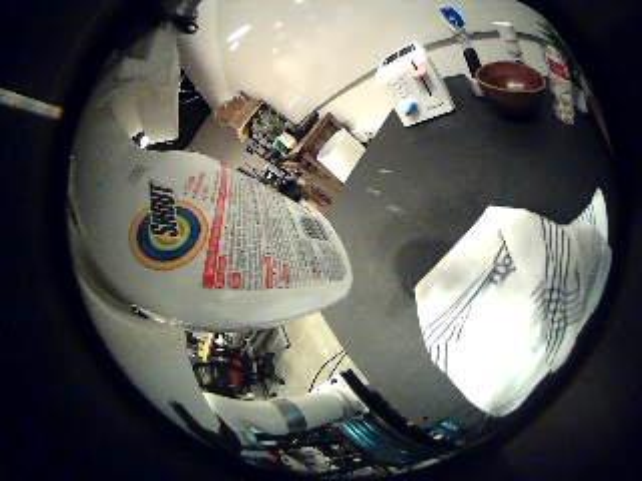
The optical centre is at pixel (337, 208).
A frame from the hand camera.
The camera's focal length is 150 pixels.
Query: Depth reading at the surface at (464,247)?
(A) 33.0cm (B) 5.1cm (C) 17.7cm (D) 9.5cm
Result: C
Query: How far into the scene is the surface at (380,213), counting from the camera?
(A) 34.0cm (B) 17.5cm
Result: A
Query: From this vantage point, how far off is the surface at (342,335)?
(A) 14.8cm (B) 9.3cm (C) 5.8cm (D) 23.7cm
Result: D
